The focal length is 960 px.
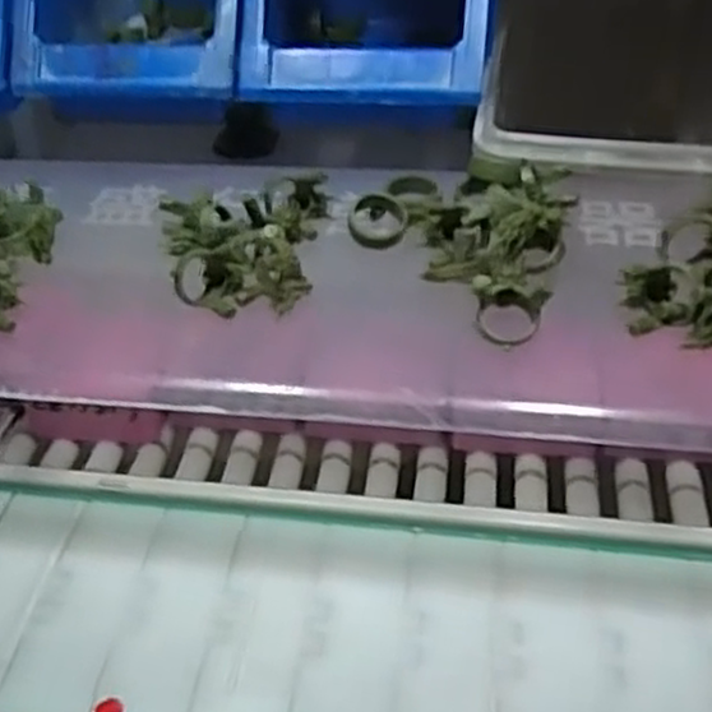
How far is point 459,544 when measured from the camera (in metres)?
0.418

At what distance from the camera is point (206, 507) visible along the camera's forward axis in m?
0.438

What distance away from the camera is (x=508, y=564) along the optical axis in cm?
40.6

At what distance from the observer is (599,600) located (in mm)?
391

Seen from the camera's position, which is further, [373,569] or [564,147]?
[564,147]

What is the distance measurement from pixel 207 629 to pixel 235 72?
10.94 inches

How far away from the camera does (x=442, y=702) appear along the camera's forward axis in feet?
1.166

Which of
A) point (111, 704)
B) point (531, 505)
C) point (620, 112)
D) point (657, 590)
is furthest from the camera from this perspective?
point (620, 112)

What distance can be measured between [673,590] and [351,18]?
390 millimetres

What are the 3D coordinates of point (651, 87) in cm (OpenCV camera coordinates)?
(19.1, -17.4, 64.0)

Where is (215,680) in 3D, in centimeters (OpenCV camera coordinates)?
(-5.4, 12.6, 36.3)

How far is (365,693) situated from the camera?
1.180 ft

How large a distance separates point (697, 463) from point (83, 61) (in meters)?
0.369

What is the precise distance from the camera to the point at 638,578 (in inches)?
15.70

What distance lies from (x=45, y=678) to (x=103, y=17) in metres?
0.412

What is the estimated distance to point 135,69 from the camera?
0.496 metres

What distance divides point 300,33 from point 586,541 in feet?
1.106

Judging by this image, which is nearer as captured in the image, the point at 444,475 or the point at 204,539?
the point at 204,539

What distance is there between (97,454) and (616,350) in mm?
261

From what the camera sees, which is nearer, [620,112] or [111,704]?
[111,704]

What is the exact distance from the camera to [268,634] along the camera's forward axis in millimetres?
379

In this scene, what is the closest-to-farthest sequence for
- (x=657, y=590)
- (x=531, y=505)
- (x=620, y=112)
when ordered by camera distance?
(x=657, y=590) → (x=531, y=505) → (x=620, y=112)

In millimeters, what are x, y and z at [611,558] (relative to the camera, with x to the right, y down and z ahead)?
(108, 86, 411)
